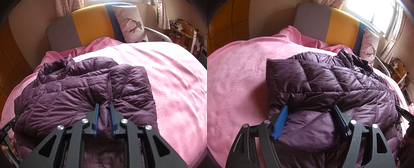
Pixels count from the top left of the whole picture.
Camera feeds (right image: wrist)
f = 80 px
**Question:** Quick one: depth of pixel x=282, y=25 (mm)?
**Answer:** 810 mm.

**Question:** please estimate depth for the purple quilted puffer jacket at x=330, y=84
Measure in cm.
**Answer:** 12.1 cm.

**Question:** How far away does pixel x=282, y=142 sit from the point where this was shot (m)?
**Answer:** 0.070 m.

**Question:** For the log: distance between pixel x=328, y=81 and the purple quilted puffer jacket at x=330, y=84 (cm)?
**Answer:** 0.6 cm.

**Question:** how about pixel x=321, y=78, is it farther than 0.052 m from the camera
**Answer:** Yes.

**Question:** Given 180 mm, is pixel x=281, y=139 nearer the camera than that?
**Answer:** Yes.

